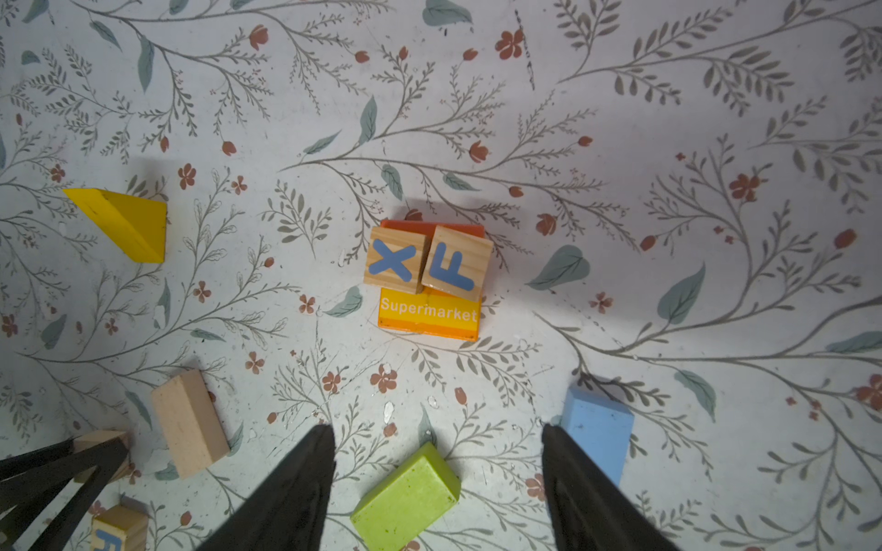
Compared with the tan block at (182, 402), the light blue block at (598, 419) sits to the right in the photo.
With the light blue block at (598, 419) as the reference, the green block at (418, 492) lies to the left in the picture.
